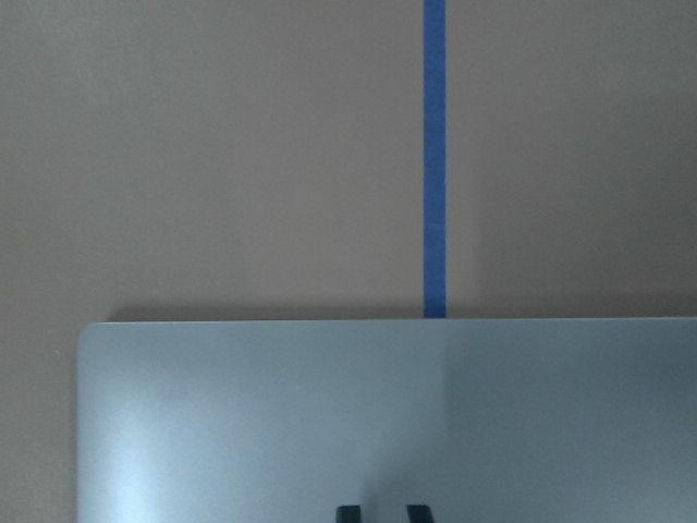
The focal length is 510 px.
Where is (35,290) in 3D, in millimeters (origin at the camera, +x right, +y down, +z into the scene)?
(-147, 13, 237)

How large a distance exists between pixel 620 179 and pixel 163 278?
213 millimetres

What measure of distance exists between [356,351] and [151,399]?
0.09 metres

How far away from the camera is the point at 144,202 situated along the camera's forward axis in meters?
0.24

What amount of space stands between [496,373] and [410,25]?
0.527ft

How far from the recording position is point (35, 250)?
23.8 cm

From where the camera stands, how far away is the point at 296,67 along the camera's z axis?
23.5cm

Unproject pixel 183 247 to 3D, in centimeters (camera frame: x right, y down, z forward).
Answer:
(-7.7, -0.7, 23.5)

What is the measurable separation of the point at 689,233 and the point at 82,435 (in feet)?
0.93

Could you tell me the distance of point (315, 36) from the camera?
23.5cm

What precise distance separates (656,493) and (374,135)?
0.19 metres

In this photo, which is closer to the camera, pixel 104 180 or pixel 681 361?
pixel 681 361

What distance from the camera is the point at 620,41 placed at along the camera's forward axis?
229 mm

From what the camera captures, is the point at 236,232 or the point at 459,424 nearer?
the point at 459,424

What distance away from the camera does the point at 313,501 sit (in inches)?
8.38

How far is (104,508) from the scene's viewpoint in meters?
0.22

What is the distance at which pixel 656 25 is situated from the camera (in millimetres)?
228

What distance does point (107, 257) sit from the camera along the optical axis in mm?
236

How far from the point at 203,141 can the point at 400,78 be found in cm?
9.6

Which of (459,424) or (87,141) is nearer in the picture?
(459,424)

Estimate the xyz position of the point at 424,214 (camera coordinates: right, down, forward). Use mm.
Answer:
(34, -23, 230)
